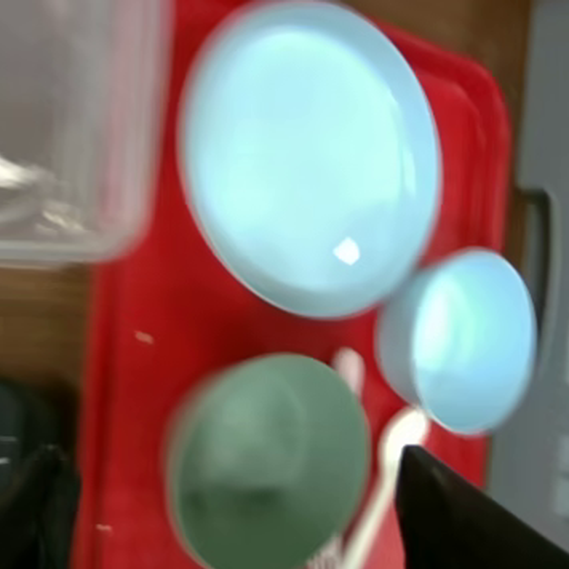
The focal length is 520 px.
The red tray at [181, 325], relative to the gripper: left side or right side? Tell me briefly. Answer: Left, no doubt.
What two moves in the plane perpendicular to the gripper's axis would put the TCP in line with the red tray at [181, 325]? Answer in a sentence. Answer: Move the gripper 1.2 inches left and 2.9 inches down.
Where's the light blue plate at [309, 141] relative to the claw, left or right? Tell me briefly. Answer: Right, judging by the image.
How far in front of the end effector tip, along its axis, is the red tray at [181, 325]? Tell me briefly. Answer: Around 7.2 inches to go.
